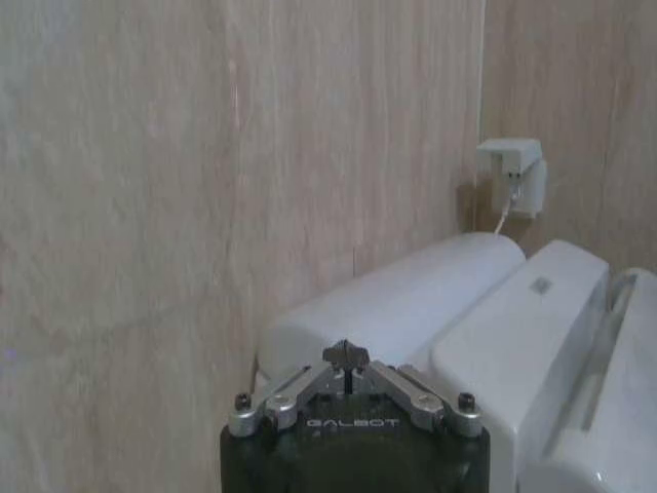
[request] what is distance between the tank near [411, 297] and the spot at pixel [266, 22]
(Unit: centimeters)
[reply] 27.7 cm
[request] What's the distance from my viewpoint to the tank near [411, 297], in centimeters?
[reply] Its depth is about 34.9 cm.
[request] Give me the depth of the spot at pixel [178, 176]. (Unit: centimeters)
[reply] I'd estimate 31.3 cm.
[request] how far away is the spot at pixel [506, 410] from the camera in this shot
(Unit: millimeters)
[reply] Close to 210 mm.
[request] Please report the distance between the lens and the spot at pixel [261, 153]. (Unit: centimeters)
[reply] I'd say 37.7 cm.
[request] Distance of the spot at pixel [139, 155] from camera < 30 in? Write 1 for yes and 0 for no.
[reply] 1
